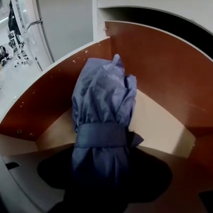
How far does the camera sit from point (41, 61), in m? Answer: Measured from the camera, point (41, 61) is 0.410 m away.
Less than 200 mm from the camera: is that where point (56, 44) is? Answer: No.
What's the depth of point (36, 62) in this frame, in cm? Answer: The distance from the camera to point (36, 62) is 60.6 cm.
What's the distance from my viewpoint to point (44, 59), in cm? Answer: From the viewpoint of this photo, point (44, 59) is 33.5 cm away.
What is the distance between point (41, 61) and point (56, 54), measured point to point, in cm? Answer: Point (41, 61) and point (56, 54) are 16.8 cm apart.
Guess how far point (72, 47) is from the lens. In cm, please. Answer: In camera coordinates, point (72, 47) has a depth of 40.2 cm.
